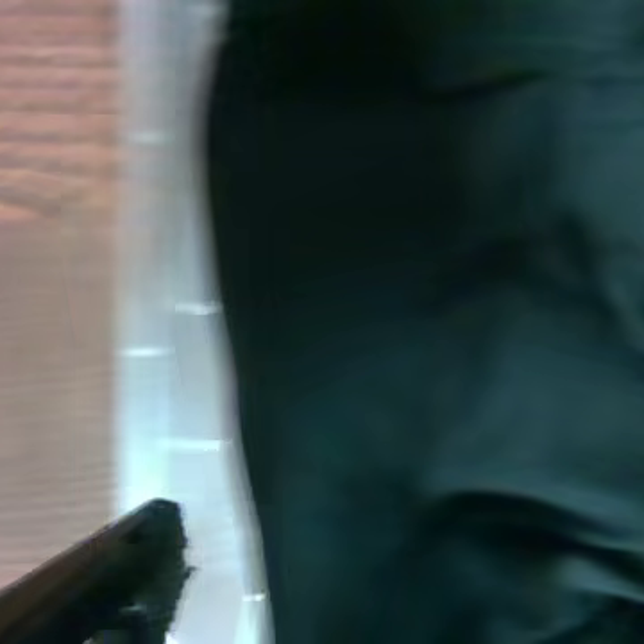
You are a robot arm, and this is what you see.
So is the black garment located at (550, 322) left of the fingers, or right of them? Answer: Right.
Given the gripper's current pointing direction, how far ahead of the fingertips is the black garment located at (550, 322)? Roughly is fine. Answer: 7 in.
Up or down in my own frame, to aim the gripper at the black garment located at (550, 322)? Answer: Down.
